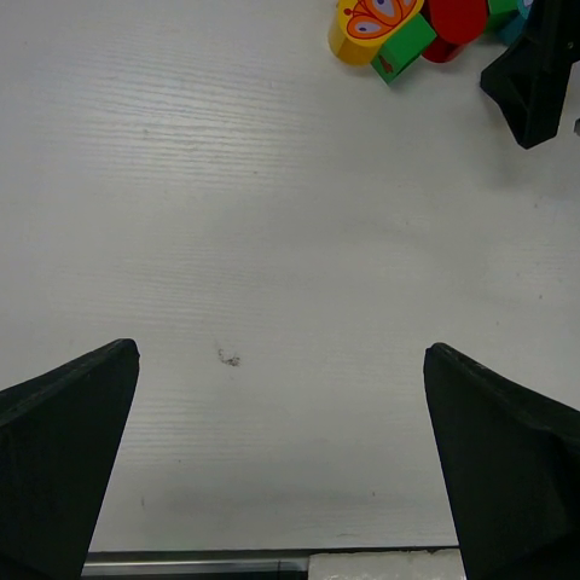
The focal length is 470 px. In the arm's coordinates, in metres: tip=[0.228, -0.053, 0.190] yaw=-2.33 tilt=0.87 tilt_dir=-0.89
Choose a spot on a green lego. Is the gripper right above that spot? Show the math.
Green lego: pixel (416, 33)
Spot straight below the gripper: (248, 315)
Gap right in the picture ~ 0.104 m
Gap up in the picture ~ 0.180 m
Picture right, in the arm's axes = (cos(yaw), sin(yaw)) = (cos(-2.33), sin(-2.33)) = (-0.688, -0.725)
Picture up, in the arm's axes = (-sin(yaw), cos(yaw)) = (0.725, -0.688)
Move = gap right * picture right + gap up * picture up = 0.104 * (-0.688, -0.725) + 0.180 * (0.725, -0.688) = (0.059, -0.199) m
New position = tip + move = (0.228, -0.053) + (0.059, -0.199) = (0.287, -0.252) m
Length of the move = sqrt(0.059**2 + (-0.199)**2) = 0.208 m
Lined up (within 0.02 m)? 0.208 >= 0.02, so no
